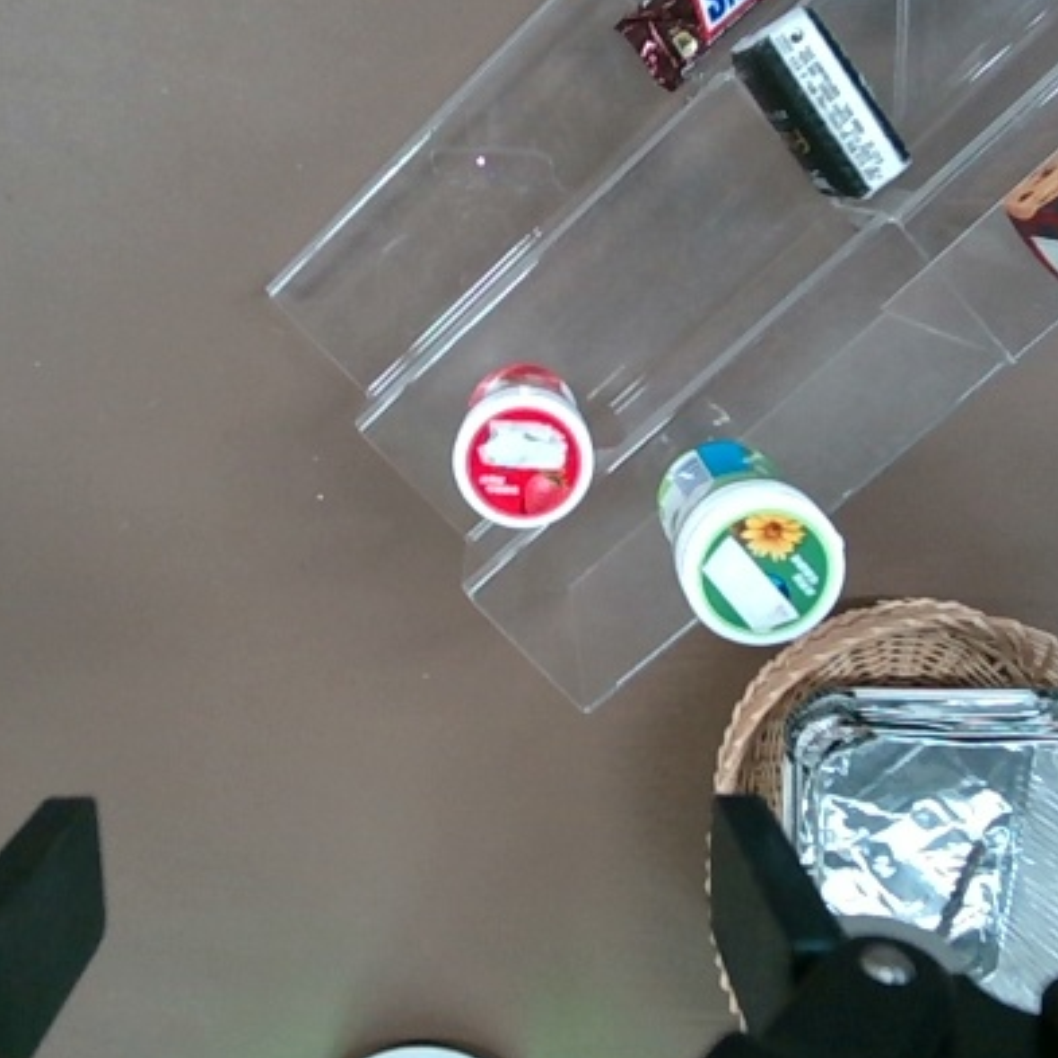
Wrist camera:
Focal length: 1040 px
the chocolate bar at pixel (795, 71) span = 7.5 cm.
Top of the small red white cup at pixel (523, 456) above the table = 17.3 cm.
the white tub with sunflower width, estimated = 5.1 cm.
